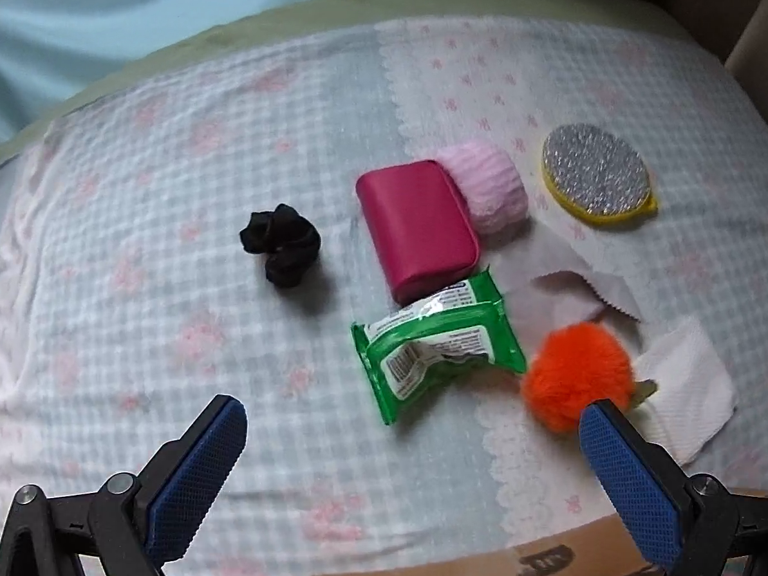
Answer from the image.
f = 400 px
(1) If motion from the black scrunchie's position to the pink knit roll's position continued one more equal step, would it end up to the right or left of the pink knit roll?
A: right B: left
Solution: A
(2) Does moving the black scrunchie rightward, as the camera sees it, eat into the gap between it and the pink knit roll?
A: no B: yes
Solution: B
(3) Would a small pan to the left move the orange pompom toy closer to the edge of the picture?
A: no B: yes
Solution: B
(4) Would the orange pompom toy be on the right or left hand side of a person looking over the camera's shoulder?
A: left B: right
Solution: B
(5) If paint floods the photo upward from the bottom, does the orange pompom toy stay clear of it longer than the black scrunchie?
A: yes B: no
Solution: B
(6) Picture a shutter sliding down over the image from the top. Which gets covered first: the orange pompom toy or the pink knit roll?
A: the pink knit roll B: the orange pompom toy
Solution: A
